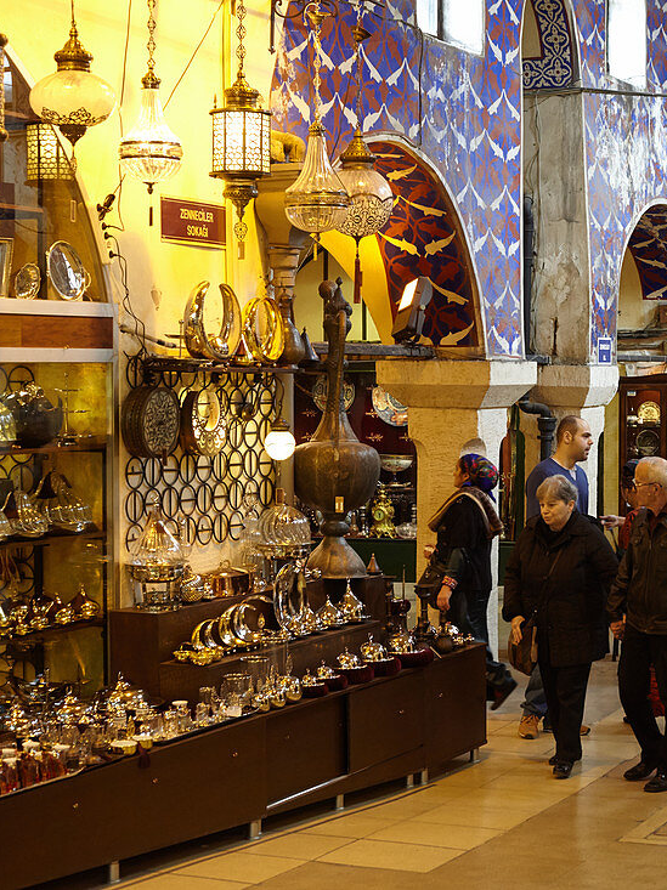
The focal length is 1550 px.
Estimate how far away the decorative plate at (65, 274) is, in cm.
627.3
